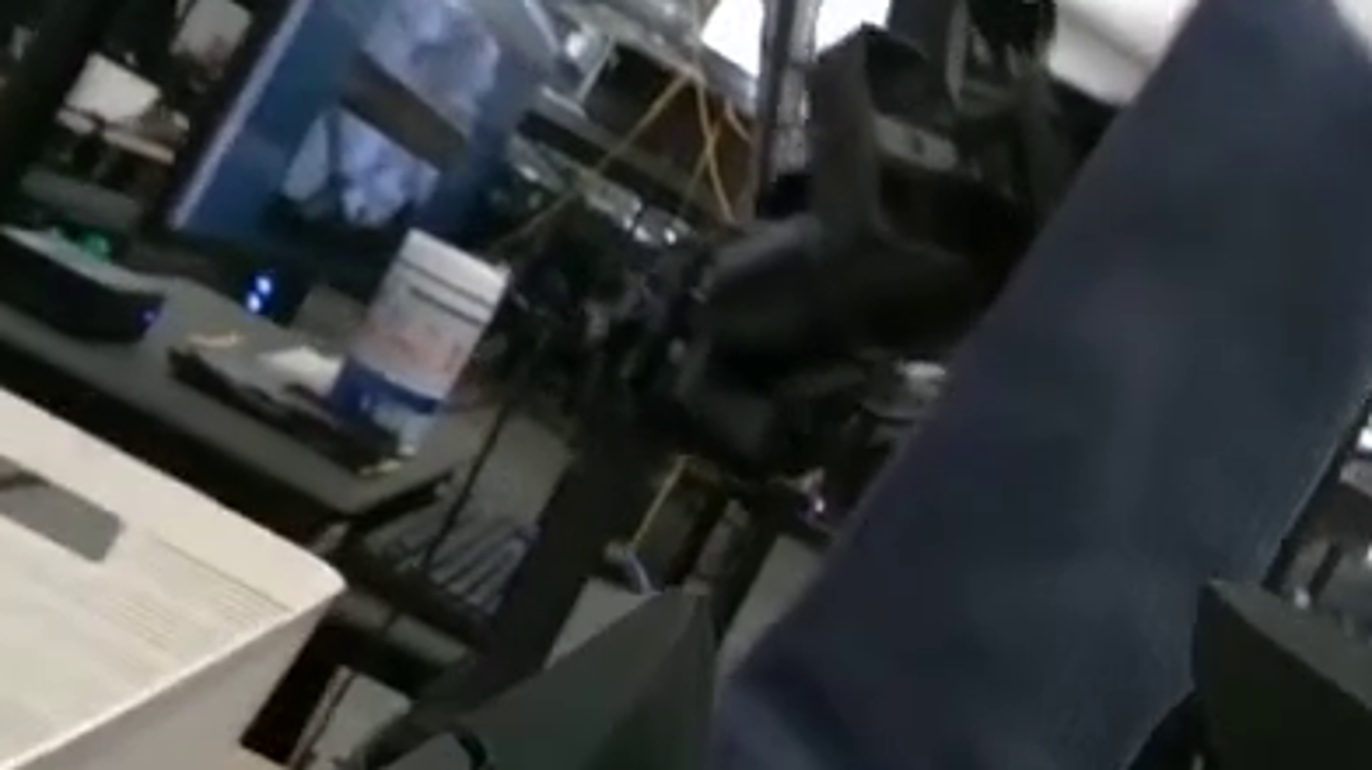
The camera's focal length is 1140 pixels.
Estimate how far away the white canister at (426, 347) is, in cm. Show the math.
Physical size ≈ 10.2 cm
Edge pixels: (368, 318), (462, 365)
Apparent size = √((462 − 368)² + (365 − 318)²) = 105 px
Distance from the camera = focal length × physical size ÷ apparent size = 1140 × 10.2 ÷ 105 = 110.7 cm
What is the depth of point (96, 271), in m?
1.002
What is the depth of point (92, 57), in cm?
98.6
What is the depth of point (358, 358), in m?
1.129
